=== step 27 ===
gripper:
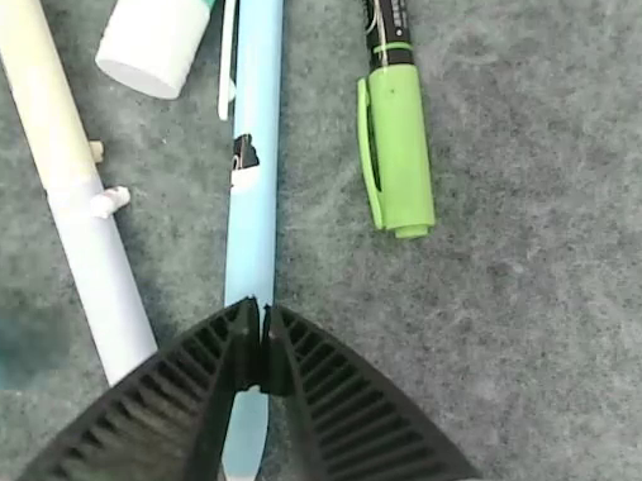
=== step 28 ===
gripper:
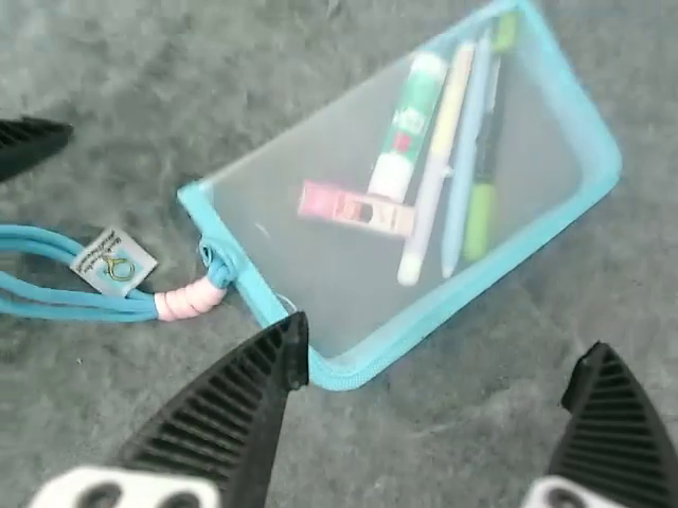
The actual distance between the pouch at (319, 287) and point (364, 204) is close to 51 millimetres.
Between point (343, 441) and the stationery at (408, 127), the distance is 170 millimetres.
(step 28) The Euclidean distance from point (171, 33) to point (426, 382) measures 226 millimetres.
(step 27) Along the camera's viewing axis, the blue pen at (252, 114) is 135 millimetres out.
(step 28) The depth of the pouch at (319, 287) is 248 millimetres.
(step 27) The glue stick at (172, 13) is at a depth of 125 millimetres.
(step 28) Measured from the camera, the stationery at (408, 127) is 265 millimetres away.
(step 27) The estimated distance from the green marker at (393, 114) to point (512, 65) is 39 millimetres.
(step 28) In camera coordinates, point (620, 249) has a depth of 276 millimetres.
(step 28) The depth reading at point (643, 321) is 273 millimetres.
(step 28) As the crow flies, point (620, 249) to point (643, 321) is 43 millimetres.
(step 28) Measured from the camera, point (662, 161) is 287 millimetres away.
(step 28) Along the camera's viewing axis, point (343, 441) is 241 millimetres out.
